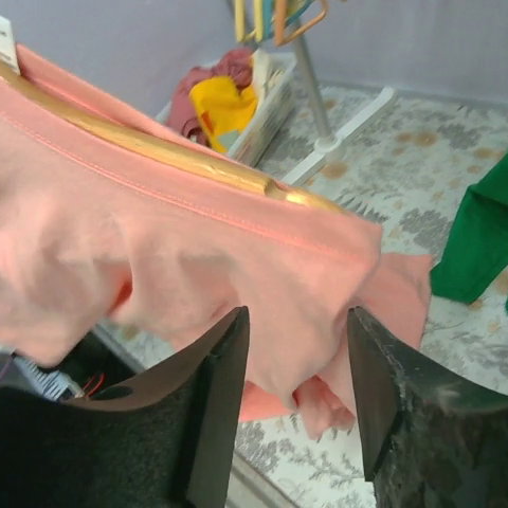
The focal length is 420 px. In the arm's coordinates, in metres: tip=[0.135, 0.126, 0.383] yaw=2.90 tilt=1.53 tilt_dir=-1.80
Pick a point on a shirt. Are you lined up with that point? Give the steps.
Shirt: at (201, 275)
Where the gripper would land if lowered straight down: (409, 484)
Gap right in the image: about -0.066 m
Gap up in the image: about 0.052 m
Image right, in the arm's axes = (cos(yaw), sin(yaw)) = (cos(2.90), sin(2.90)) = (-0.971, 0.239)
Image up, in the arm's axes = (-sin(yaw), cos(yaw)) = (-0.239, -0.971)
Move = gap right * image right + gap up * image up = -0.066 * (-0.971, 0.239) + 0.052 * (-0.239, -0.971) = (0.052, -0.066) m
New position = tip + move = (0.135, 0.126) + (0.052, -0.066) = (0.187, 0.060) m
Distance to move = sqrt(0.052^2 + (-0.066)^2) = 0.084 m
Lined up (within 0.02 m)? 0.084 >= 0.02, so no
